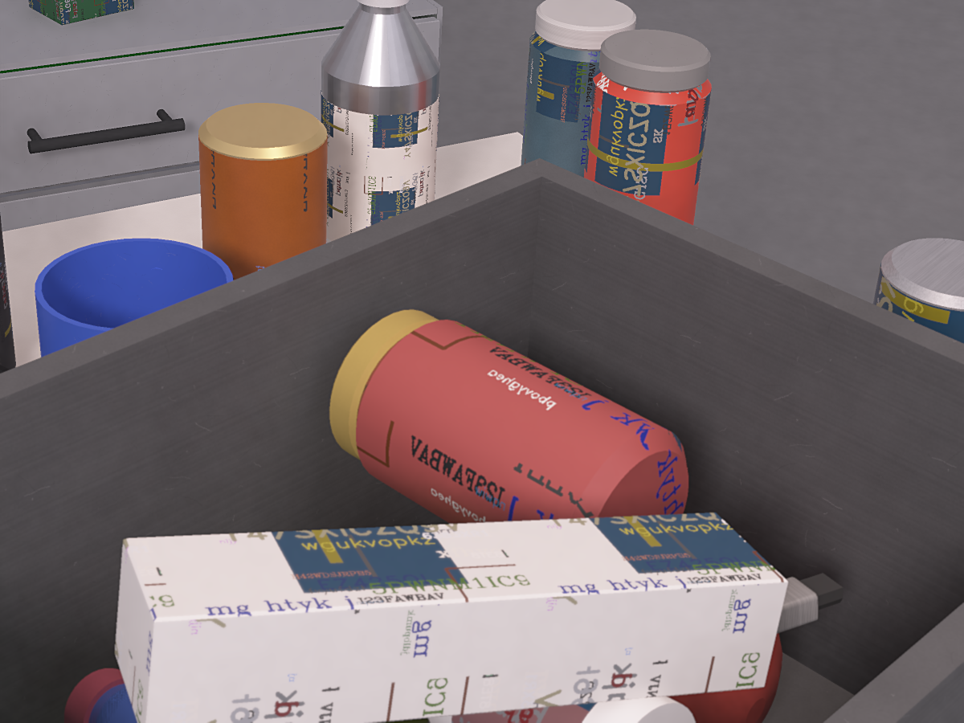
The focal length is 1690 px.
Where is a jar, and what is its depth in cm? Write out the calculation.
Location: (650, 119)
Edges: (589, 115), (705, 131)
Span in pixels = √((705 - 589)² + (131 - 115)²) = 117 px
Real span ≈ 6.5 cm
Depth = focal length × real span / span in pixels = 1690 × 6.5 / 117 = 93.9 cm
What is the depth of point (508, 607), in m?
0.47
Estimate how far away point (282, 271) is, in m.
0.64
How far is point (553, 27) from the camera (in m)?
0.99
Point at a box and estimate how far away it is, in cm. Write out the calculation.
Location: (441, 618)
Edges: (116, 636), (782, 607)
Span in pixels = √((782 - 116)² + (636 - 607)²) = 667 px
Real span ≈ 19.6 cm
Depth = focal length × real span / span in pixels = 1690 × 19.6 / 667 = 49.7 cm
